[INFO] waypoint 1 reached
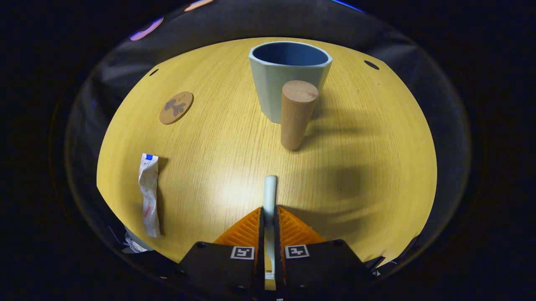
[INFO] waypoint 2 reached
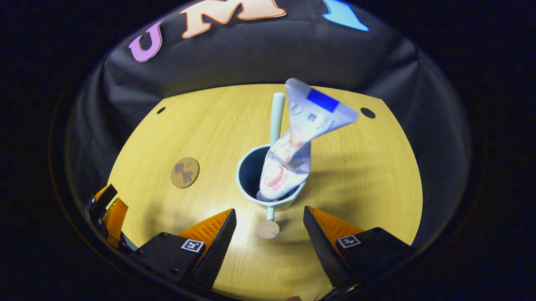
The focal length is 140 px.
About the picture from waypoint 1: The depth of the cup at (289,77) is 92 mm.
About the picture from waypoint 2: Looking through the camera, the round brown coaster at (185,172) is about 271 mm away.
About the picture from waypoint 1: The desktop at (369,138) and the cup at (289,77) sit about 163 mm from each other.
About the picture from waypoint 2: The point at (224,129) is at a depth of 339 mm.
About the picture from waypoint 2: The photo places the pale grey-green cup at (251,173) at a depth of 180 mm.
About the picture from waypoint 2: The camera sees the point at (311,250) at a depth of 160 mm.
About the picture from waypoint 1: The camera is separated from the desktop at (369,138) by 164 mm.
